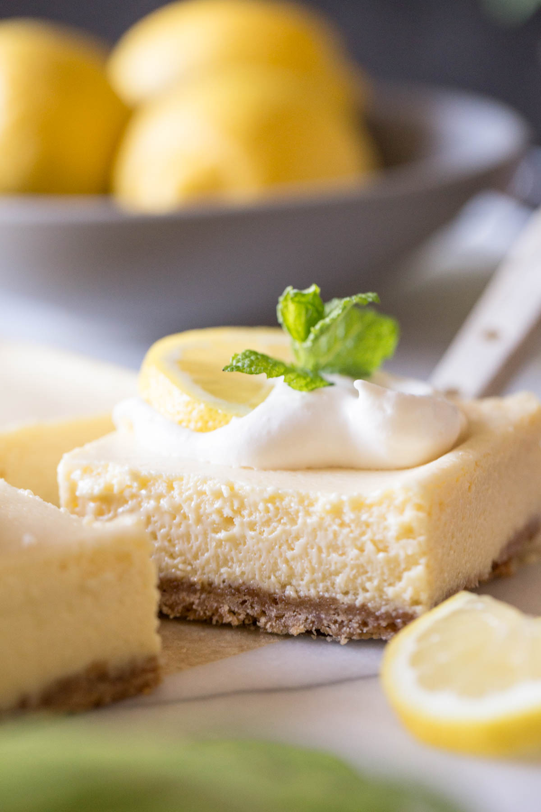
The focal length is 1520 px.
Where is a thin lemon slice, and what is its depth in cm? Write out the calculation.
Pixel: (204, 377)
Edge pixels: (142, 395), (288, 348)
Size in pixels = sqrt((288 - 142)^2 + (395 - 348)^2) = 153 px
True size: about 2.7 cm
Distance = focal length * true size / size in pixels = 1520 * 2.7 / 153 = 26.8 cm
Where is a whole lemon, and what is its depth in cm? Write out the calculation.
Pixel: (237, 141)
Edge pixels: (117, 156), (363, 131)
Size in pixels = sqrt((363 - 117)^2 + (156 - 131)^2) = 247 px
True size: about 6.2 cm
Distance = focal length * true size / size in pixels = 1520 * 6.2 / 247 = 38.2 cm
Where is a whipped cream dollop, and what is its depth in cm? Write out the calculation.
Pixel: (315, 426)
Edge pixels: (118, 429), (464, 422)
Size in pixels = sqrt((464 - 118)^2 + (429 - 422)^2) = 346 px
True size: about 5.8 cm
Distance = focal length * true size / size in pixels = 1520 * 5.8 / 346 = 25.5 cm
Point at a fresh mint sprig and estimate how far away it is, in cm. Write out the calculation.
Pixel: (324, 339)
Edge pixels: (224, 368), (396, 322)
Size in pixels = sqrt((396 - 224)^2 + (368 - 322)^2) = 178 px
True size: about 3.2 cm
Distance = focal length * true size / size in pixels = 1520 * 3.2 / 178 = 27.3 cm
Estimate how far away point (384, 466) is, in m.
0.25
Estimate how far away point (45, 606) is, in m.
0.22
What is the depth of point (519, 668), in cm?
21.6
